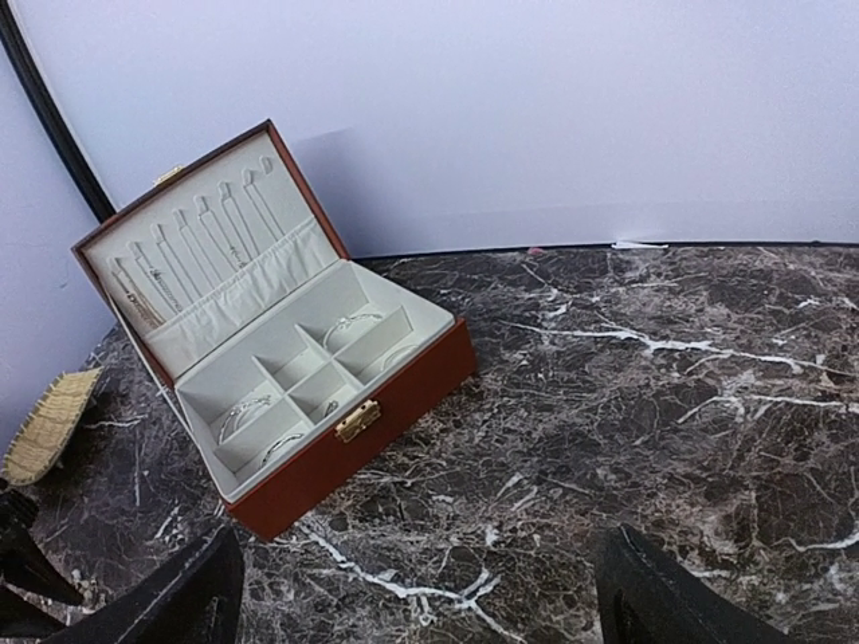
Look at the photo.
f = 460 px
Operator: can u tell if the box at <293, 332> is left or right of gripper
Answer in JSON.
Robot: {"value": "left"}
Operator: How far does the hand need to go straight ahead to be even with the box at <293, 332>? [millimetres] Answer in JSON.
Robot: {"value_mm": 350}
